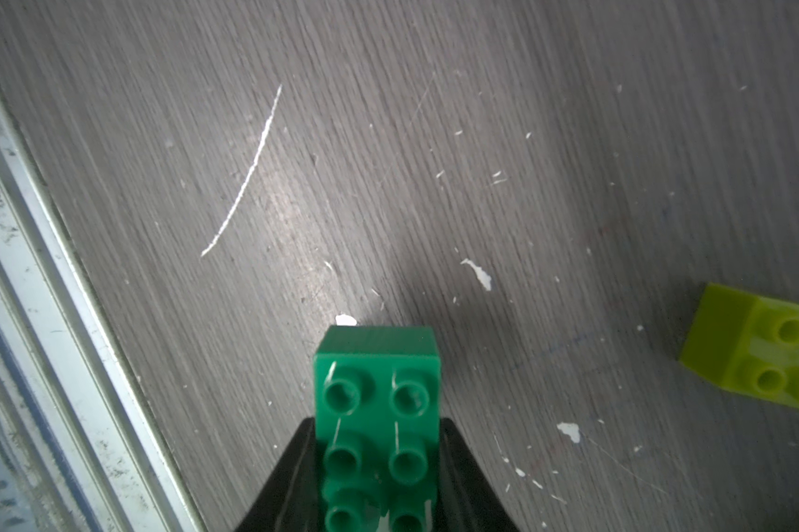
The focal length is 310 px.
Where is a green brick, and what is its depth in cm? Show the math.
Pixel: (376, 365)
Endpoints: (316, 429), (438, 429)
Span in pixels = 438 - 316 = 122 px
Actual span: about 3.0 cm
Depth = focal length * actual span / span in pixels = 310 * 3.0 / 122 = 7.6 cm
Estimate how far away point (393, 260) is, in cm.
13.3
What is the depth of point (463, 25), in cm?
11.7
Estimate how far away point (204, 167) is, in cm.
13.9
